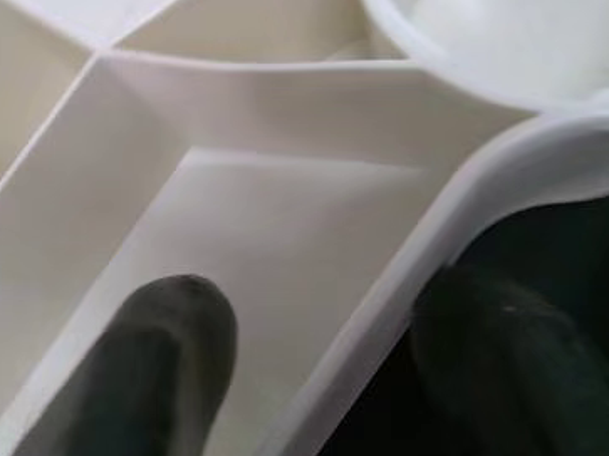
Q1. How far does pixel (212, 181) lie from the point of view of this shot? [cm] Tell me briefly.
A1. Maybe 14.0 cm.

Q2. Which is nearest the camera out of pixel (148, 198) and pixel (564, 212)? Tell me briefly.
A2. Pixel (564, 212) is nearer the lens.

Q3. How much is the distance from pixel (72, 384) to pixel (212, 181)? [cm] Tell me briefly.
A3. Close to 7.7 cm.

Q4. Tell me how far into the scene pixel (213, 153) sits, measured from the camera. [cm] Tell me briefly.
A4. Maybe 13.6 cm.

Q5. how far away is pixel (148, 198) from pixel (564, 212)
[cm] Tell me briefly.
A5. Close to 8.2 cm.

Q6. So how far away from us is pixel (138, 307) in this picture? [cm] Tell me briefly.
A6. Roughly 7.7 cm.

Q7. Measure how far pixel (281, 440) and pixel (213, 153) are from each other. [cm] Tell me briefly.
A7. That's roughly 7.4 cm.

